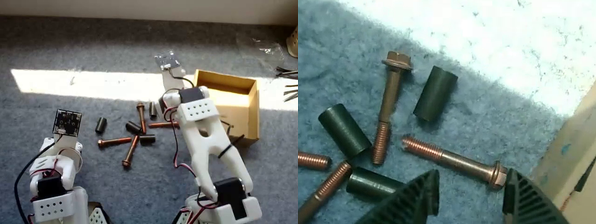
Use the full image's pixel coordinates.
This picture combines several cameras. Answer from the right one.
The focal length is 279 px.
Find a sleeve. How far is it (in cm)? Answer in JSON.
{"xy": [435, 93], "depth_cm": 17.7}
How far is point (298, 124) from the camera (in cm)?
19.1
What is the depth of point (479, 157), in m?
0.195
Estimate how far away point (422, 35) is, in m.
0.190
